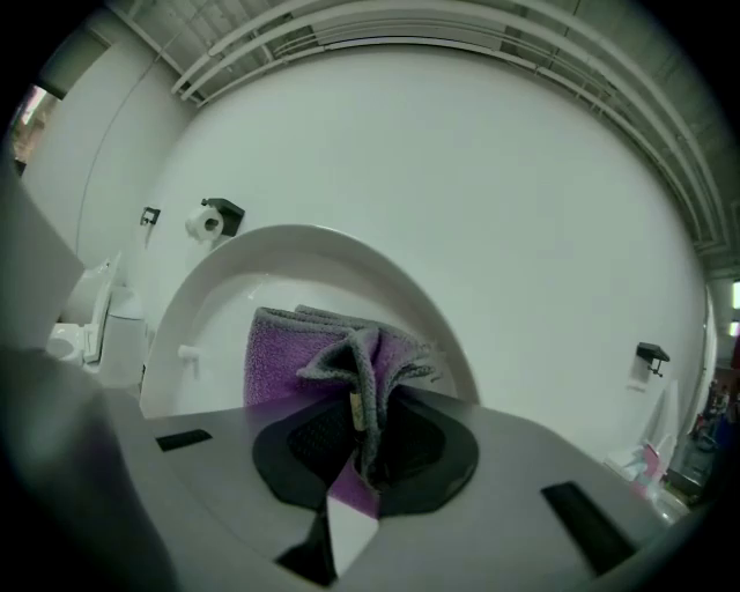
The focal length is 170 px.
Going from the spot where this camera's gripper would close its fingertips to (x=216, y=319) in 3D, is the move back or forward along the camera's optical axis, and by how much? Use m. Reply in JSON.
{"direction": "forward", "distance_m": 0.044}

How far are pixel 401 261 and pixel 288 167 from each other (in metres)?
0.498

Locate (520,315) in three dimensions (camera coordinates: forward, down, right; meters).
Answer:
(0.317, 0.038, 0.329)

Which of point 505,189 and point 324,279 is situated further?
point 505,189

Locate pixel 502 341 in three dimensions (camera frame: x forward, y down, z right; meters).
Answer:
(0.318, 0.094, 0.280)

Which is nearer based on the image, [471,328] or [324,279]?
[324,279]

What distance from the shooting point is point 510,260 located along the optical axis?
1.101ft

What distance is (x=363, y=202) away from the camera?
1.332 feet

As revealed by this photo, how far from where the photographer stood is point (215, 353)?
0.464ft

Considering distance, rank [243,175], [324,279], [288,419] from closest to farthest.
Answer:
[288,419], [324,279], [243,175]

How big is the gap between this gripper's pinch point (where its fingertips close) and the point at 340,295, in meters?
0.062

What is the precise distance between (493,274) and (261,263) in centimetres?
41.9

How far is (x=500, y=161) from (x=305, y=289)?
2.003 ft

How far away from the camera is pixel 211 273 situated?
14.8cm

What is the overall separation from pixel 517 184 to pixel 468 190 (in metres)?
0.160

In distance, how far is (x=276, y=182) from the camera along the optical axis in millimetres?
466

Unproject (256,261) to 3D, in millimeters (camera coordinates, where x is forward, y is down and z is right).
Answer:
(144, -33, -108)

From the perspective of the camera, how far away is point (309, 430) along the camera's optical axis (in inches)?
2.51

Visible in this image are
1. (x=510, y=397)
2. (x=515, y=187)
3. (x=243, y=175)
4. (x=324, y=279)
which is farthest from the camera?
(x=243, y=175)

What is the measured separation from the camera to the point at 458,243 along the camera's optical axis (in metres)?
0.360

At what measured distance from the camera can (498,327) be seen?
32.4 centimetres

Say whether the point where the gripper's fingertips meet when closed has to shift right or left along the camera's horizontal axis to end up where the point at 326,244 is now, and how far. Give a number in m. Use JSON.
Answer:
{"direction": "left", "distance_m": 0.024}

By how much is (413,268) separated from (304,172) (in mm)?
444

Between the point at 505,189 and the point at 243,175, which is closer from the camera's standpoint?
the point at 505,189

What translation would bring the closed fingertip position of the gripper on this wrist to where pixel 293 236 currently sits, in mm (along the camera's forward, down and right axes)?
(14, -99, -52)

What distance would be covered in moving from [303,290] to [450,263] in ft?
1.066

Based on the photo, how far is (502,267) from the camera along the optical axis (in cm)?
33.8
